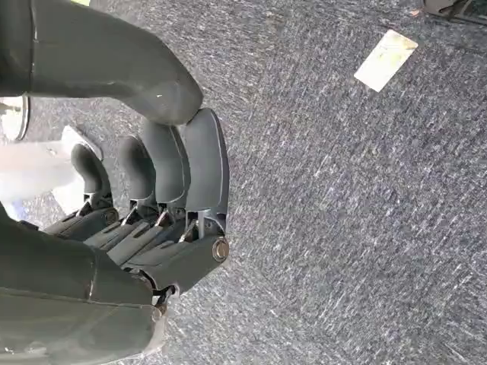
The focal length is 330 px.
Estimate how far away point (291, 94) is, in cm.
65.9
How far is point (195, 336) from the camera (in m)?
0.85
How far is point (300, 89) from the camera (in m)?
0.65
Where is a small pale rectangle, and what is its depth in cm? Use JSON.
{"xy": [386, 58], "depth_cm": 54.7}
